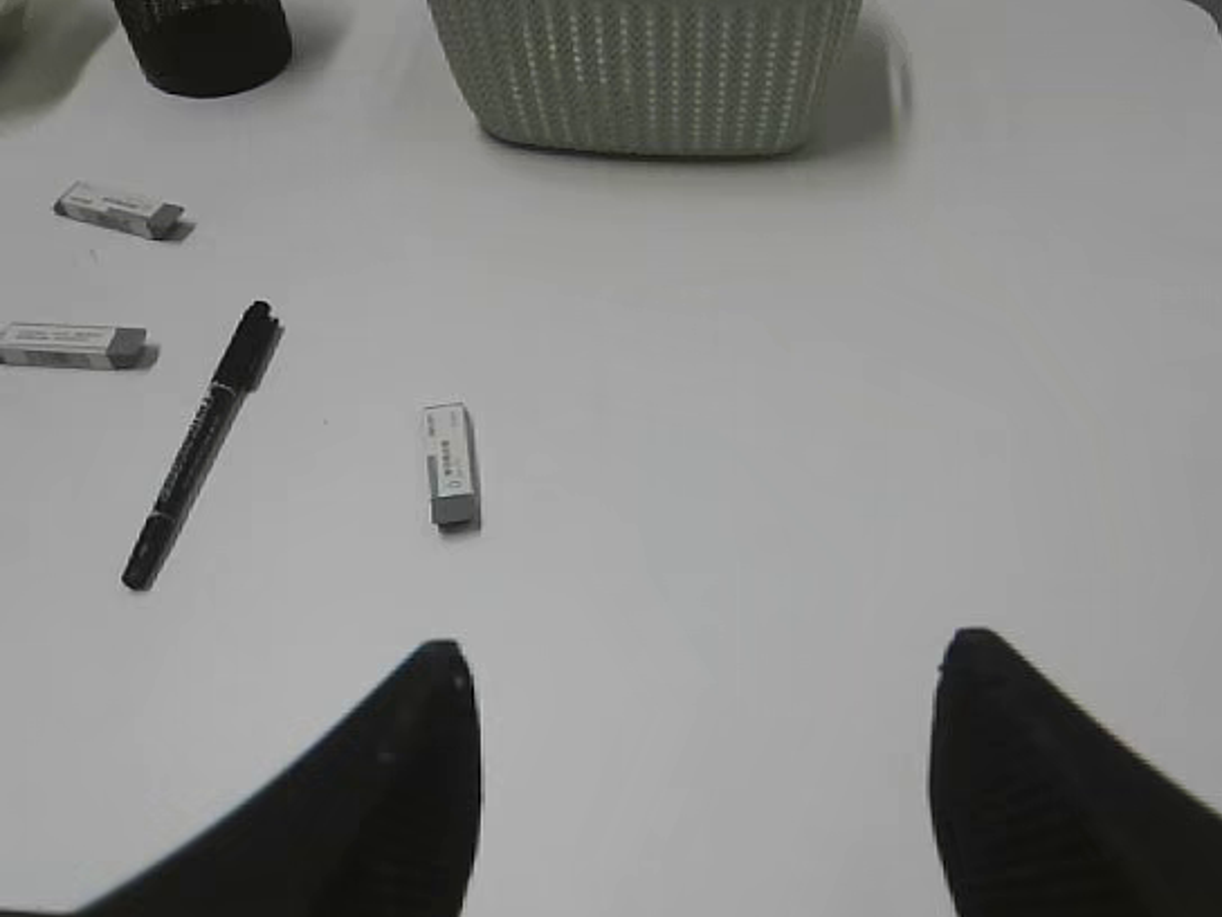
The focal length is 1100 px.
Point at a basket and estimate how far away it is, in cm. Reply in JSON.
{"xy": [654, 66], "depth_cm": 49.3}
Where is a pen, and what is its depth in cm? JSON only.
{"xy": [198, 446], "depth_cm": 41.7}
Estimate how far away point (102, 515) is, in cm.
40.4
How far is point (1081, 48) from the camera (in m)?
0.609
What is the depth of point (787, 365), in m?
0.461
